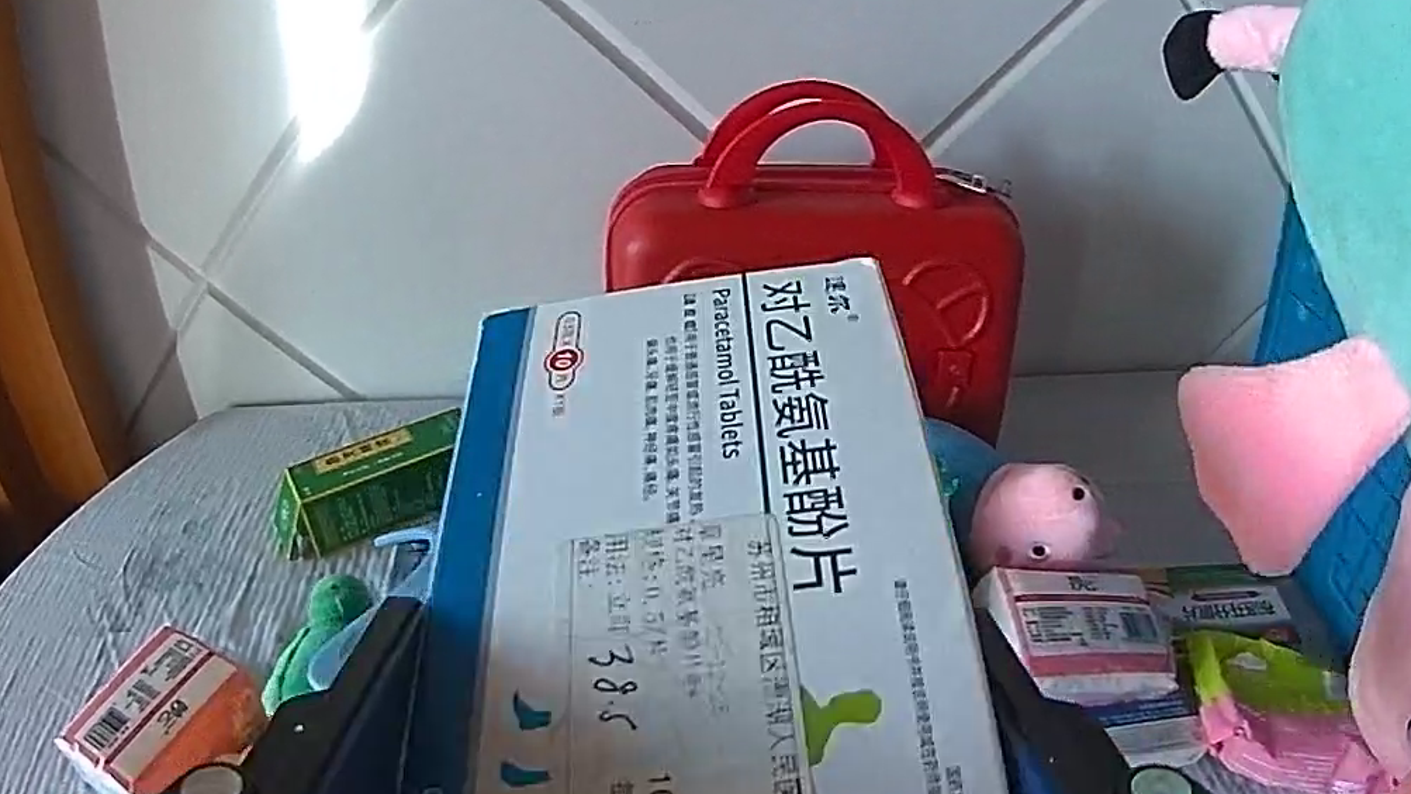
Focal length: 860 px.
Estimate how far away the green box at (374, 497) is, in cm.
66.3
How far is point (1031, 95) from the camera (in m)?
0.681
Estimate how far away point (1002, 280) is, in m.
0.549
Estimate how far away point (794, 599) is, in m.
0.099
